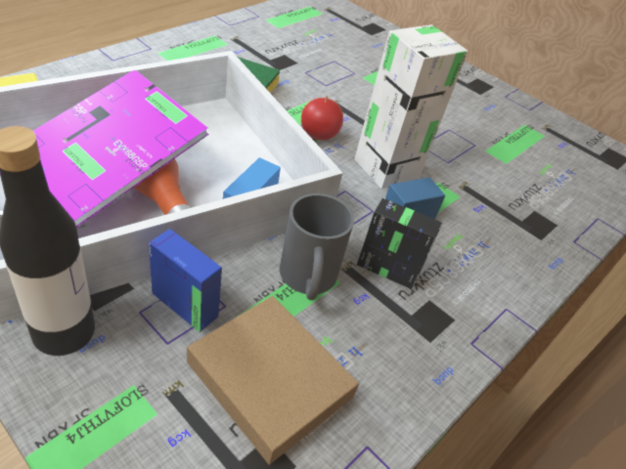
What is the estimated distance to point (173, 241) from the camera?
0.538 metres

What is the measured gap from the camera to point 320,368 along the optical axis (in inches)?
20.75

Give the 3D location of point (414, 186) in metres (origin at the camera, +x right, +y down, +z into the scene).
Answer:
(0.126, -0.060, 0.715)

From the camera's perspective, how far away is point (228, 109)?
0.844 m

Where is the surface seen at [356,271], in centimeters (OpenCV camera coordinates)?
(5.0, 4.3, 66.0)

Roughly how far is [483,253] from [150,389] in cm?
43.2

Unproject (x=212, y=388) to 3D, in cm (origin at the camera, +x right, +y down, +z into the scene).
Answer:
(-9.2, 14.1, 51.2)

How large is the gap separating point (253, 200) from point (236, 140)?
0.212m

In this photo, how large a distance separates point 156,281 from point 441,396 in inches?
12.01

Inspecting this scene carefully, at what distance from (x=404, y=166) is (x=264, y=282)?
0.876ft

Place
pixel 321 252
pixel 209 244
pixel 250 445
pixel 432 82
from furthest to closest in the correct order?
pixel 432 82
pixel 209 244
pixel 321 252
pixel 250 445

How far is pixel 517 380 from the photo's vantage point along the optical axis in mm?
1344

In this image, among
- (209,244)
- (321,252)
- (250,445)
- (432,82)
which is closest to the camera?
(250,445)

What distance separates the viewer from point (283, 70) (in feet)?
3.136

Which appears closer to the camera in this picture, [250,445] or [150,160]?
[250,445]

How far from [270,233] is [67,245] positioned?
0.891ft

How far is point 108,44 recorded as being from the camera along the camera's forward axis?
2.234m

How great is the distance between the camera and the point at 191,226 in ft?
1.921

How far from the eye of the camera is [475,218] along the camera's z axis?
2.500ft

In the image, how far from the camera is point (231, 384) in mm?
500

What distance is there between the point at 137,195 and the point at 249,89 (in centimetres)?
22.6

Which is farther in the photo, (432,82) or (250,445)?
(432,82)
